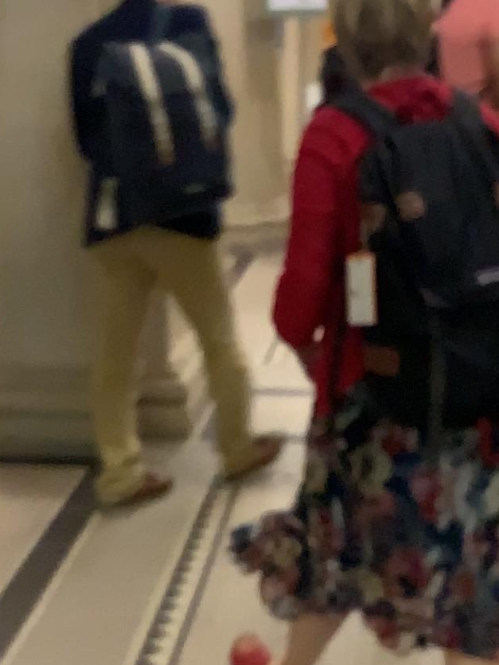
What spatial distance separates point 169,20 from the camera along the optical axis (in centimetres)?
370

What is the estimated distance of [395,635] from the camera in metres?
2.25

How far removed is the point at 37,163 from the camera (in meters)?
4.40

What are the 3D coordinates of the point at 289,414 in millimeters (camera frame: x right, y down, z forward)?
(137, 285, 4486)

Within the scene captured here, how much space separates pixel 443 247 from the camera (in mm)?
2017

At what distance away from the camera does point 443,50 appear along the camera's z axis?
3.50 m

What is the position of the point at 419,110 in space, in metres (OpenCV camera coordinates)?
(0.28, -0.36, 2.15)

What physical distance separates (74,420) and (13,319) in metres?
0.41

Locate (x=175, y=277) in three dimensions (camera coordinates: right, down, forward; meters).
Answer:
(-0.22, -0.16, 3.87)

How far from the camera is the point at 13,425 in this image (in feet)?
14.9

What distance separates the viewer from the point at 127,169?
3.69 meters

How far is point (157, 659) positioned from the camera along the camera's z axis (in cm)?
303

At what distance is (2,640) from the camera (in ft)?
10.3
